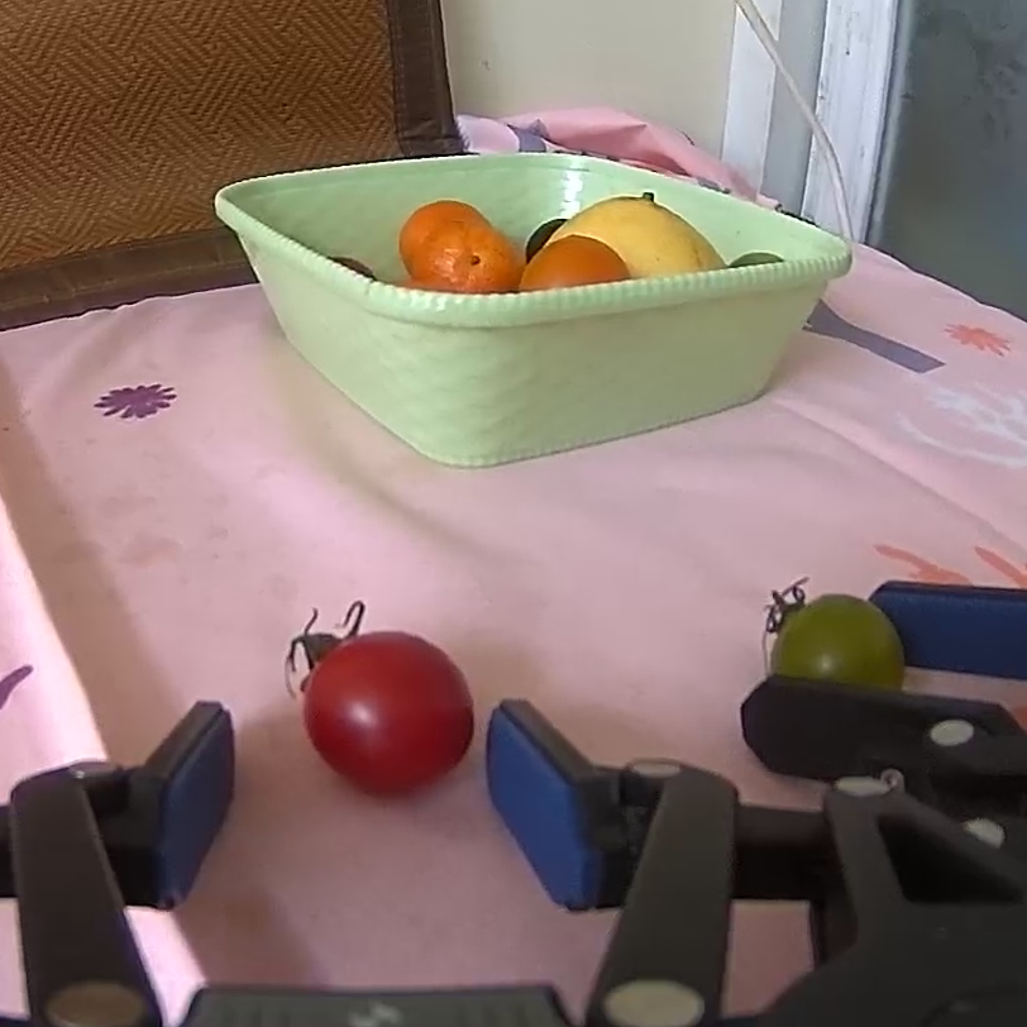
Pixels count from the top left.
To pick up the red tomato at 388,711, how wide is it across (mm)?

27 mm

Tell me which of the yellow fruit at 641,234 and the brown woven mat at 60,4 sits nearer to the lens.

The yellow fruit

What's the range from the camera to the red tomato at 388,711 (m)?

0.15 m

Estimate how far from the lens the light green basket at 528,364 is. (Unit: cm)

23 cm

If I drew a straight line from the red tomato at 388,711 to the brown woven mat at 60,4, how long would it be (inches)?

15 in

